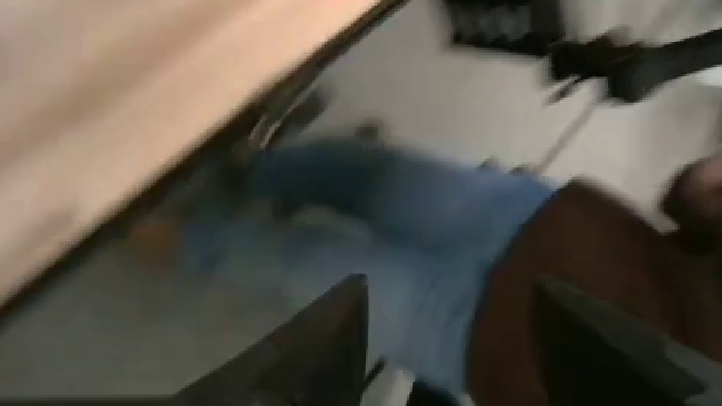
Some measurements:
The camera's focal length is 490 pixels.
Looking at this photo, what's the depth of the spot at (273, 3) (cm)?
43.9 cm

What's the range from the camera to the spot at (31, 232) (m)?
0.370 m

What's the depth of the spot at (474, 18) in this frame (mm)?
764 mm

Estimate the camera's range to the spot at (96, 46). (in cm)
36.1 cm

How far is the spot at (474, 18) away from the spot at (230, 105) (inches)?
18.9 in

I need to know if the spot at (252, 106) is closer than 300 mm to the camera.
No

